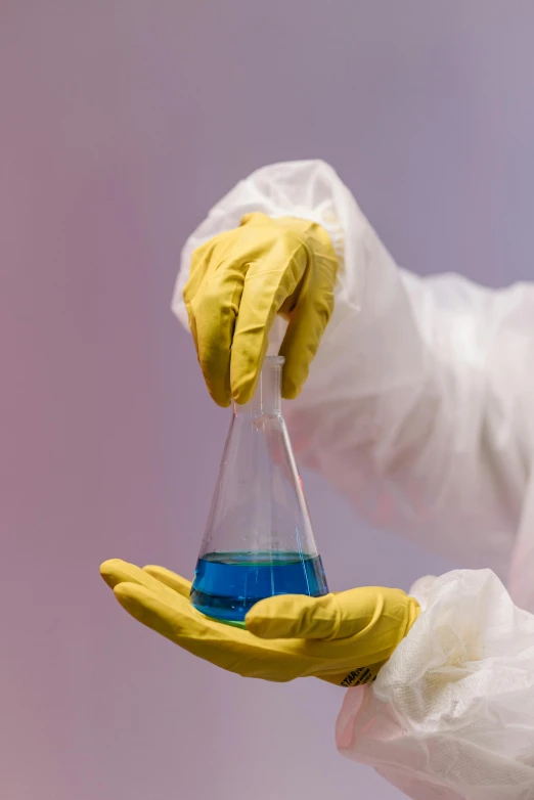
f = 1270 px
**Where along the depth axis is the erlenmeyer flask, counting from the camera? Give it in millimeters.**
It's 730 millimetres away.

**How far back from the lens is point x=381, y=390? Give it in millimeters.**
1086 millimetres from the camera.

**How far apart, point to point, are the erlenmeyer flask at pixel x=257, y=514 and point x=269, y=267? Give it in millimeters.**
Roughly 194 millimetres.

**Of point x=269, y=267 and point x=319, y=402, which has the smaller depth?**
point x=269, y=267

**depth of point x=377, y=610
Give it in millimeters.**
Depth: 737 millimetres.

